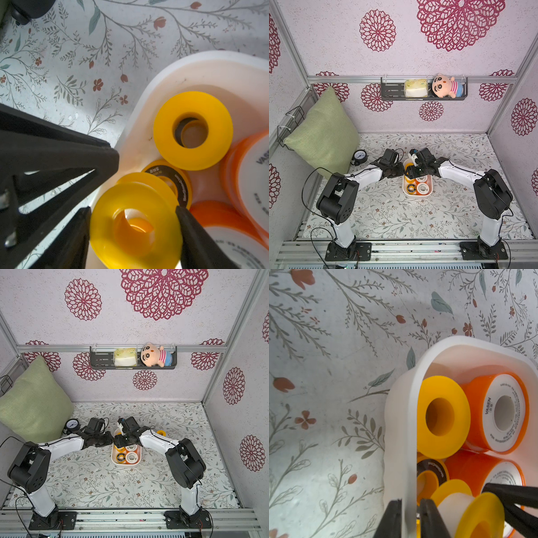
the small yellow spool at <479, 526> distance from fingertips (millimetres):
45
